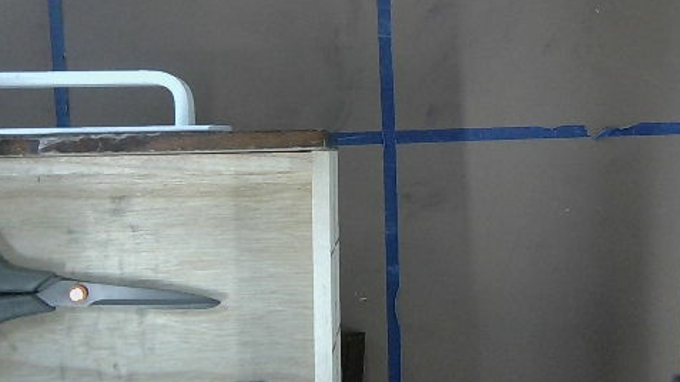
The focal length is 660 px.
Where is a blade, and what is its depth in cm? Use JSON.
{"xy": [64, 292], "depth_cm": 38.3}
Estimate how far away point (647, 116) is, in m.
0.516
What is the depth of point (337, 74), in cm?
50.2
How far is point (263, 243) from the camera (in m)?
0.394
